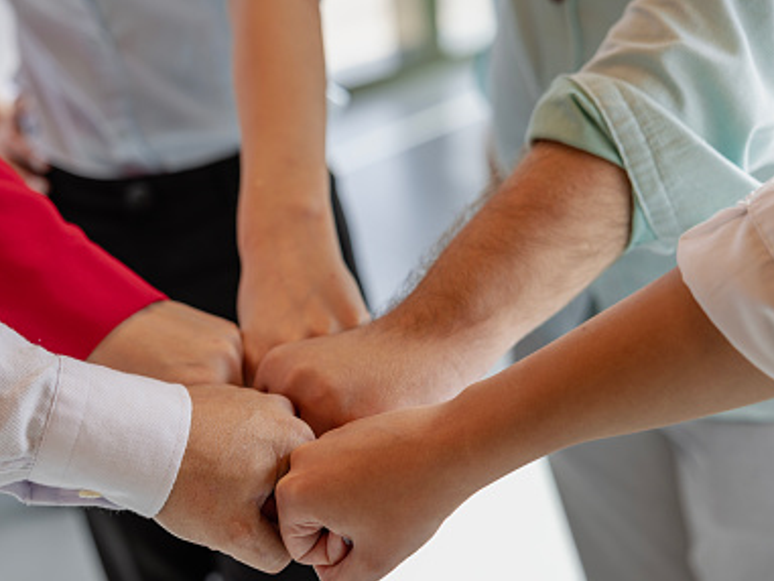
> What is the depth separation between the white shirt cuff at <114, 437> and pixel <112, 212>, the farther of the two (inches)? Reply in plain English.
Roughly 8.3 inches farther from the camera.
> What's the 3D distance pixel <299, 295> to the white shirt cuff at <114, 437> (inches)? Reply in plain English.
approx 6.2 inches
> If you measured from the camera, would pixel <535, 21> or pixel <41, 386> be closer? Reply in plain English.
Pixel <41, 386> is closer.
